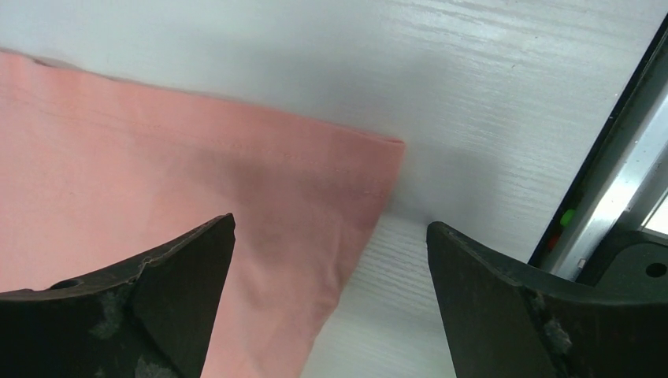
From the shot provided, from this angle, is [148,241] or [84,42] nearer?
[84,42]

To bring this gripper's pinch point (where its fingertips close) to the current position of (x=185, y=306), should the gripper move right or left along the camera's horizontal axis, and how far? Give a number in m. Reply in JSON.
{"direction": "left", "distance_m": 0.043}

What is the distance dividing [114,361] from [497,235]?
0.448 ft

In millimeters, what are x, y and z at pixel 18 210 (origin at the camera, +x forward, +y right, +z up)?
(209, -197, -13)

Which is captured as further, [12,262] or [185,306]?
[12,262]

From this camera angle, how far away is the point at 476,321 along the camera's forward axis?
0.099 m

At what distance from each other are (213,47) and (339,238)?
101 mm

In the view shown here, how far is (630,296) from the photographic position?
128mm

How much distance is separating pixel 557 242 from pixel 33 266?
304 millimetres

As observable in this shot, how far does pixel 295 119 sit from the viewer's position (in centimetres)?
14.7

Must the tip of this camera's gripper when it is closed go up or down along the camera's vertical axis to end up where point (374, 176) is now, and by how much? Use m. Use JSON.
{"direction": "up", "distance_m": 0.023}

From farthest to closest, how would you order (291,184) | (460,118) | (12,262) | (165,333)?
(12,262)
(291,184)
(460,118)
(165,333)

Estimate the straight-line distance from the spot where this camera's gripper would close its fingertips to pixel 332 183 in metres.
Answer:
0.020

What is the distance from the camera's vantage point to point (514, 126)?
127 millimetres

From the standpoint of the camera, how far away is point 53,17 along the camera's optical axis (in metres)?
0.159

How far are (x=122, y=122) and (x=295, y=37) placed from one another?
9.9 centimetres

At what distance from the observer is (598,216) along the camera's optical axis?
12.7cm

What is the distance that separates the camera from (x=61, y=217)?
0.663ft

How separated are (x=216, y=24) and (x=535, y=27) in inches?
4.80

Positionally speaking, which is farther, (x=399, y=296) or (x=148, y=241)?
(x=148, y=241)

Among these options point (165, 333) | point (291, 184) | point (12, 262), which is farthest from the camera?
point (12, 262)

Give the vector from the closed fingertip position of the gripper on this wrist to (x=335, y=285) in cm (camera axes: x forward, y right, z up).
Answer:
(2.1, 0.3, -3.1)

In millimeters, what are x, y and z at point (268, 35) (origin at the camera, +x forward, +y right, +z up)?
(138, -28, 63)

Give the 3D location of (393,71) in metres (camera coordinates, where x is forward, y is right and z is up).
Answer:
(0.131, 0.022, 0.046)

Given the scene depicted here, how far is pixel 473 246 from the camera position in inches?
4.35

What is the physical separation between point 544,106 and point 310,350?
0.539 feet

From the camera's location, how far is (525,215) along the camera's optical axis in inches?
5.42
